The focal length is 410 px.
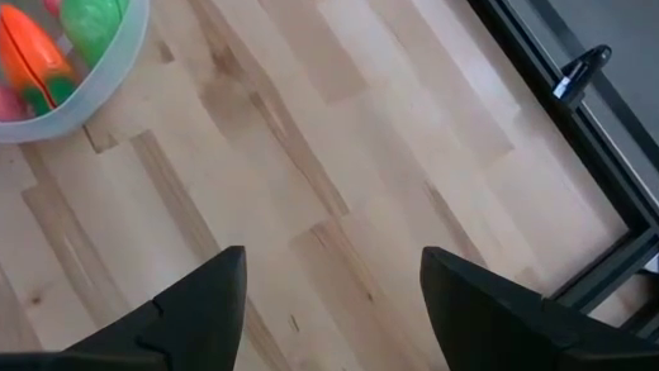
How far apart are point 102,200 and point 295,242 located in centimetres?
14.7

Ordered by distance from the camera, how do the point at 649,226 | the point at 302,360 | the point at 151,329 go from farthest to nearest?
the point at 649,226 → the point at 302,360 → the point at 151,329

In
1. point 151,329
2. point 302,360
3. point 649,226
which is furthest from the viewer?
point 649,226

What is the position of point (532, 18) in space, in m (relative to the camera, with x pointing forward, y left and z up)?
(0.404, -0.191, 0.158)

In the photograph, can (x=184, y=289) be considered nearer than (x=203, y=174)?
Yes

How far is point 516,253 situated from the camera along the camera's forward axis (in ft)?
1.16

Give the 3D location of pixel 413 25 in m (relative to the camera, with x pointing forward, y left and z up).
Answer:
(0.394, -0.078, 0.148)

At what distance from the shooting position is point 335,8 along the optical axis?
38.1 centimetres

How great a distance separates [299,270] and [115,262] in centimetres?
13.3

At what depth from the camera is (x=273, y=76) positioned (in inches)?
13.79

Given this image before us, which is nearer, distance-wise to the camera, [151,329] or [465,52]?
[151,329]

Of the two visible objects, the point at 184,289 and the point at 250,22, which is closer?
the point at 184,289

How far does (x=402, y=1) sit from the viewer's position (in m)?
0.40

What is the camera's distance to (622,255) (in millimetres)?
358

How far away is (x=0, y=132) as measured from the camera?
0.818 feet

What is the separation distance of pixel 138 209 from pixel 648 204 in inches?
16.73

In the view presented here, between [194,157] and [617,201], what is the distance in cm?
37.2

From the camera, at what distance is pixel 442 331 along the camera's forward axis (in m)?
0.10

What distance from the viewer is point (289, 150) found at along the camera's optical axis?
337 millimetres

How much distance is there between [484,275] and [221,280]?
5.6 cm

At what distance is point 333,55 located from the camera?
0.37m

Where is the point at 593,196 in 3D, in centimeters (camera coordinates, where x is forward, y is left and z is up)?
(38.7, -23.9, -1.1)

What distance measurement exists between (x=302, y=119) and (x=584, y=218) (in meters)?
0.27
